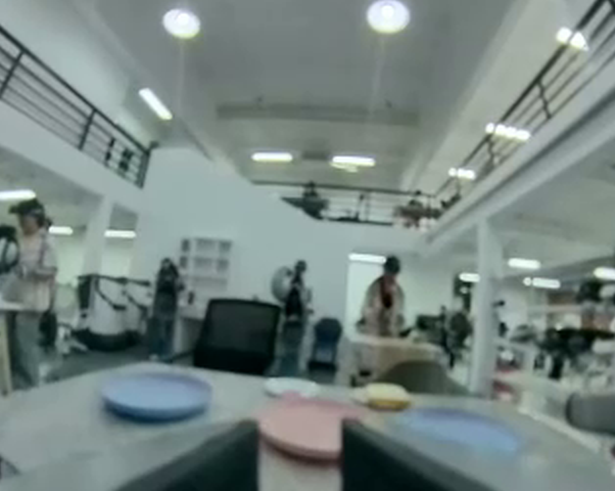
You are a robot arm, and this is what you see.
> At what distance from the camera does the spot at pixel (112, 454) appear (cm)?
Approx. 30.8 centimeters
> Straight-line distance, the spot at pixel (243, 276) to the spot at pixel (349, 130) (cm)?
Approx. 527.3 centimeters
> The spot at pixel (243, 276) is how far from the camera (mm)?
Approx. 4469 millimeters
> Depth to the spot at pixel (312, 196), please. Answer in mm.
Approx. 6580 millimeters
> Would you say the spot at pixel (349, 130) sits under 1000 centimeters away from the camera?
Yes
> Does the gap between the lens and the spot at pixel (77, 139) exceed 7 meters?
No
